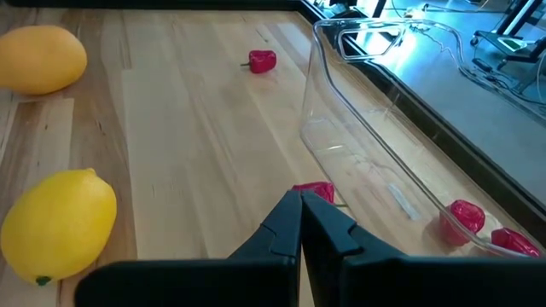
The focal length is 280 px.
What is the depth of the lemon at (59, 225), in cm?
16.0
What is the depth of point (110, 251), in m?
0.183
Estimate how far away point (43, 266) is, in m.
0.142
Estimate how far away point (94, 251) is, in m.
0.162
